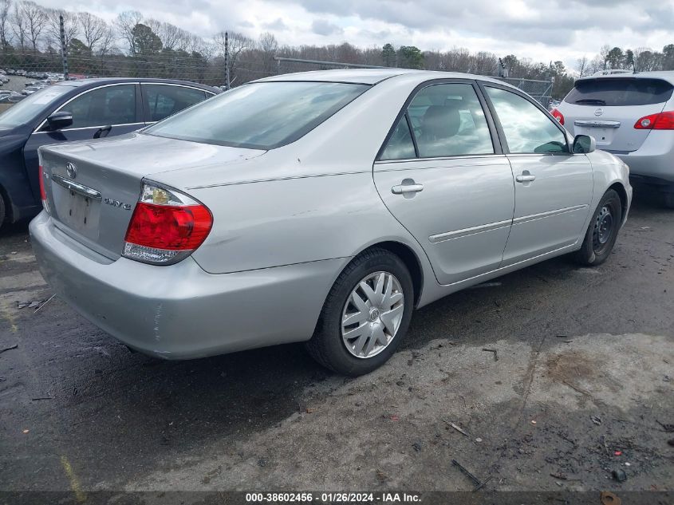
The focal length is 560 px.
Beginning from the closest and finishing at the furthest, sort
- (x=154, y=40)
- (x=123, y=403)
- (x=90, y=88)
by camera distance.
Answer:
(x=123, y=403), (x=90, y=88), (x=154, y=40)

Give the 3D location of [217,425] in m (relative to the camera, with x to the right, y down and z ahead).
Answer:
(-0.57, 0.83, 2.70)

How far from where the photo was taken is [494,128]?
3.79 meters

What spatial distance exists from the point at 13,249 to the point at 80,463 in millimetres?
3720

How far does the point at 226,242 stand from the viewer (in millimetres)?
2379

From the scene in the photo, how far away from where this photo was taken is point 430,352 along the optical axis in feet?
11.4

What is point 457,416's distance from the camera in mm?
2791

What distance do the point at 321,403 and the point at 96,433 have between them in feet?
3.53

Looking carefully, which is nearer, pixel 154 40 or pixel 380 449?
pixel 380 449

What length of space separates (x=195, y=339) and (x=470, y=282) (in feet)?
6.46

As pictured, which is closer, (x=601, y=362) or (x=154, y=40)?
(x=601, y=362)

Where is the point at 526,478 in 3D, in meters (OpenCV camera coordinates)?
(0.80, 0.95, 2.36)

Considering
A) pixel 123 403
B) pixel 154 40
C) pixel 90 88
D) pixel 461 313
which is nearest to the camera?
pixel 123 403

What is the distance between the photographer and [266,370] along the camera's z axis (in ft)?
10.6

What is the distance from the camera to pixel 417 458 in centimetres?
247

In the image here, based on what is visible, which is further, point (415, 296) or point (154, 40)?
point (154, 40)

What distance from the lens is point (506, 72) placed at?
13.5 meters

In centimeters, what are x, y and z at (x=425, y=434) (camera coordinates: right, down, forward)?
(42, 86, 264)

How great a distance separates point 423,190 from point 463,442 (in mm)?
1345

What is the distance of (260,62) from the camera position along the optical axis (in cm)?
1261

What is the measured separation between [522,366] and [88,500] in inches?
92.7

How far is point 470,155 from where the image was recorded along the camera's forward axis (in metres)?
3.55

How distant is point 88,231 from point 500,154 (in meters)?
2.57
